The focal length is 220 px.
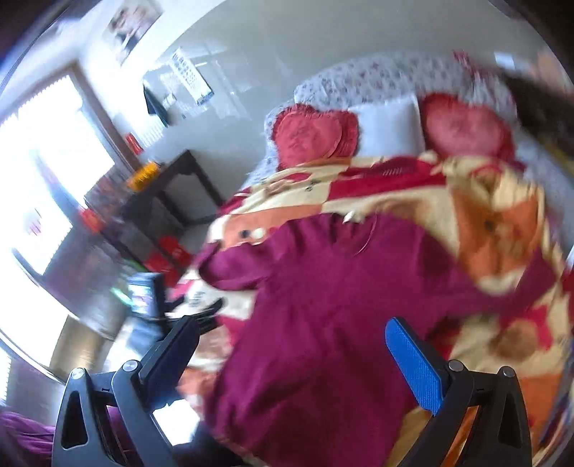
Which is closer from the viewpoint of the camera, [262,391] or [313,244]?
[262,391]

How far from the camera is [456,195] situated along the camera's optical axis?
1.235 ft

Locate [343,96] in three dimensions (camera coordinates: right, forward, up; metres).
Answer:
(0.249, 0.798, 0.724)

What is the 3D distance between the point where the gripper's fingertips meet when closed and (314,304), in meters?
0.305

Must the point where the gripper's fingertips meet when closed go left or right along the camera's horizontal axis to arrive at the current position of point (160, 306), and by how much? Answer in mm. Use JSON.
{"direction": "left", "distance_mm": 183}

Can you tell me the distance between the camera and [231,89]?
1184 mm

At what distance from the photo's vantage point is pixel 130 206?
126.6 centimetres

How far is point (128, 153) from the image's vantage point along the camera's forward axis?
183.9 cm

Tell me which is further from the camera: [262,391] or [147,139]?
[147,139]

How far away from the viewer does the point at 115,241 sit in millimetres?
1728

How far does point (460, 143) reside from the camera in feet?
1.866

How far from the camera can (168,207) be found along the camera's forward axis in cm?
229.9

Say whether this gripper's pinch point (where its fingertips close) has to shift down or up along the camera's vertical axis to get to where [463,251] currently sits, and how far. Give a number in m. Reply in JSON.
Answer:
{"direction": "up", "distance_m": 0.043}

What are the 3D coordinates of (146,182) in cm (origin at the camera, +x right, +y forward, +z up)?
(-115.9, 147.1, 59.3)

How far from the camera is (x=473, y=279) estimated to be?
0.947ft

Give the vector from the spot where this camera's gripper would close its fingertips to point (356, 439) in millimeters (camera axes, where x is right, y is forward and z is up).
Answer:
(96, 95, -229)

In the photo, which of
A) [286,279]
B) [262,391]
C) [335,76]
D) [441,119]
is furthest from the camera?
[335,76]

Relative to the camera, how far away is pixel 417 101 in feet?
2.085

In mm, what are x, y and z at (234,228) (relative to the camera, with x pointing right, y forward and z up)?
(-173, 696, 84)

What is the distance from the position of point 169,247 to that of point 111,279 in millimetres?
979

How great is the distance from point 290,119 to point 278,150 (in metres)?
0.175

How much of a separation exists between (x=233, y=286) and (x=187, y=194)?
2018mm

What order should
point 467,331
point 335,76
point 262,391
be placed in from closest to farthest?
point 467,331
point 262,391
point 335,76

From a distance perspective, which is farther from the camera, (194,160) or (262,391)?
(194,160)

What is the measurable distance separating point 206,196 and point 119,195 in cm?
90.9

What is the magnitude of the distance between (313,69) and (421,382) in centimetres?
142.6

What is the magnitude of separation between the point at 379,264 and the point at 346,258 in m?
0.073
